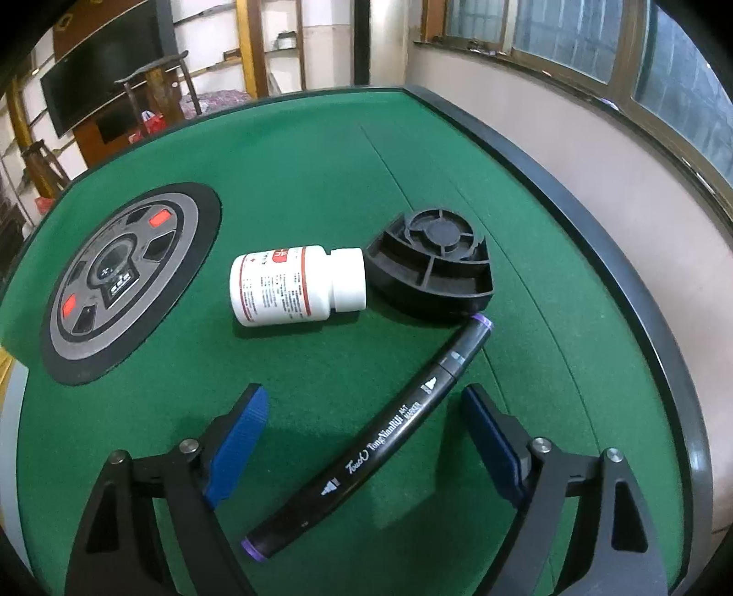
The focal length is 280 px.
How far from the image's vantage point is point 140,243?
0.179m

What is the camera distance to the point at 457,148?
0.266 metres

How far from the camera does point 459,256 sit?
0.130 m

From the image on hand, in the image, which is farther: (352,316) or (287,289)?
(352,316)

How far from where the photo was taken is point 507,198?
210 mm

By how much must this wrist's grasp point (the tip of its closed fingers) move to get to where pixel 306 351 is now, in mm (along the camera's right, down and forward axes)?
(-29, -16, 2)

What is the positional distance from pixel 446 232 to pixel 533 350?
0.078m

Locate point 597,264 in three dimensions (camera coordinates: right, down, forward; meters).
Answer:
(0.181, -0.034, 0.163)

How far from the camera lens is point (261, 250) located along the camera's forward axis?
0.170 m

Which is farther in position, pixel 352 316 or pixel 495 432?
pixel 352 316

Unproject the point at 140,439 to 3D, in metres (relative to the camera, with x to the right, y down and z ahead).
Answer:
(-0.117, 0.068, 0.099)

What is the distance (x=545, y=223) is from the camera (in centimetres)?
19.3

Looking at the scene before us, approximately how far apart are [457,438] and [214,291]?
15.3 cm

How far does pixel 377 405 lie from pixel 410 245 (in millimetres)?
76

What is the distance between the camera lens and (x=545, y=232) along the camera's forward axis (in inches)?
7.35

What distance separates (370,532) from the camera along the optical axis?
0.281ft

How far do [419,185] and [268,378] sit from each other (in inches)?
7.24

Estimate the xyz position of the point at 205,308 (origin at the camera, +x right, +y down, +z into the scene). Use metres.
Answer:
(-0.093, 0.000, 0.145)

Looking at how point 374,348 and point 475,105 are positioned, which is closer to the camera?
point 374,348

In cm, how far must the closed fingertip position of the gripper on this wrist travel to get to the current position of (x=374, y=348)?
1.8

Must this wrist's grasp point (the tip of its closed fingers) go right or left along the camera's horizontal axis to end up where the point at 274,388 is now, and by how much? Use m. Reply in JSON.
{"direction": "left", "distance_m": 0.043}

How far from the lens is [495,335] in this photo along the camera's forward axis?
13.6 centimetres

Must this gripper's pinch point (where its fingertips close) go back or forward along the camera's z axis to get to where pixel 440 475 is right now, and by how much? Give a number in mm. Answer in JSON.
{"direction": "back", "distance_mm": 30}

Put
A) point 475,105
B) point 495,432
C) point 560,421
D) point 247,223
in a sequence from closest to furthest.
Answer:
point 495,432, point 560,421, point 247,223, point 475,105

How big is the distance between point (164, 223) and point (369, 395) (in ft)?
0.733

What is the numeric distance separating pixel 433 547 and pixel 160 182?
1.314ft

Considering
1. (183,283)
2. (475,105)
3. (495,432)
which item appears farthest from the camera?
(475,105)
